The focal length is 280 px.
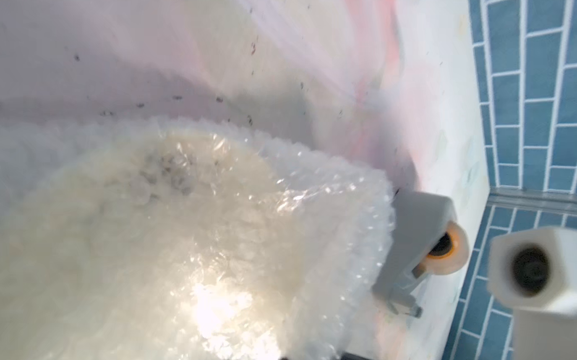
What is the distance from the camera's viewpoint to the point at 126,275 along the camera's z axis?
0.346ft

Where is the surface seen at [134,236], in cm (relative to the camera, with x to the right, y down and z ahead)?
(-6.2, 2.2, 10.7)

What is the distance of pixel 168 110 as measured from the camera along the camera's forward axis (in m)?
0.116

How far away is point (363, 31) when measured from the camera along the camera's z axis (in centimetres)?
22.1

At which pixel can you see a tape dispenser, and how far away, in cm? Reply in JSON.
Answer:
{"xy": [424, 251], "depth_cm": 26.9}

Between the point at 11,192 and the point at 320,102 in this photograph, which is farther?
the point at 320,102

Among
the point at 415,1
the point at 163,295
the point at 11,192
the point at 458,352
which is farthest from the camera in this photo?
the point at 458,352

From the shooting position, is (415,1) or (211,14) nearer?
(211,14)

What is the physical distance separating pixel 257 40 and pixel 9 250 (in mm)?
133

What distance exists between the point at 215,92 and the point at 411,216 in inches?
8.85

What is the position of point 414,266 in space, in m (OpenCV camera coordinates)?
(0.116, 0.077, 0.273)

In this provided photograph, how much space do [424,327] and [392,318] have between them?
0.174 m

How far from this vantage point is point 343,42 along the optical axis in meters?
0.204

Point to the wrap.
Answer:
(341, 212)

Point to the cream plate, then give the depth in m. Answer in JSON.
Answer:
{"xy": [140, 265], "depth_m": 0.109}

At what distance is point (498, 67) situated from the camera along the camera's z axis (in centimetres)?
48.9

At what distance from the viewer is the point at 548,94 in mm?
500

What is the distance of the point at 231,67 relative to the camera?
0.452 feet

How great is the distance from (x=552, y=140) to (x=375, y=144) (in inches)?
20.05

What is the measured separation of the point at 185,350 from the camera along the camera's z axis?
0.125 metres
